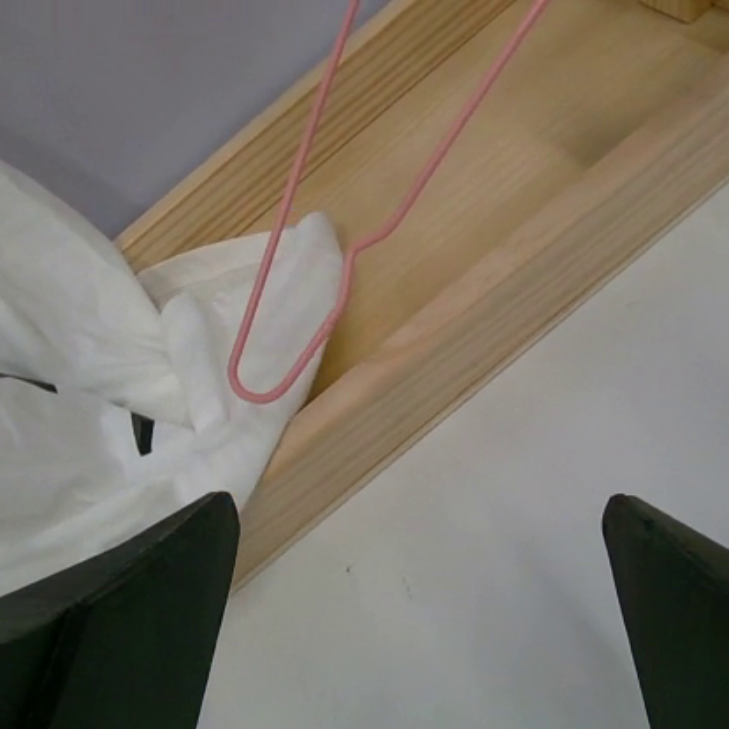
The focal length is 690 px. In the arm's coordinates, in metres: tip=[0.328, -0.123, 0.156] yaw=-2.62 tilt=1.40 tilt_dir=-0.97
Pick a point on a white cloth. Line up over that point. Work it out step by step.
White cloth: at (6, 482)
Going straight down, the gripper lands at: (581, 648)
Offset right in the picture ≈ -0.206 m
Offset up in the picture ≈ 0.059 m
Picture right, in the arm's axes = (cos(yaw), sin(yaw)) = (cos(-2.62), sin(-2.62)) = (-0.867, -0.498)
Picture up, in the arm's axes = (-sin(yaw), cos(yaw)) = (0.498, -0.867)
Move = offset right × picture right + offset up × picture up = -0.206 × (-0.867, -0.498) + 0.059 × (0.498, -0.867) = (0.208, 0.051) m
New position = tip + move = (0.328, -0.123) + (0.208, 0.051) = (0.536, -0.072) m
Length of the move = √(0.208² + 0.051²) = 0.214 m
Lined up already (within 0.02 m)? 0.214 ≥ 0.02, so no
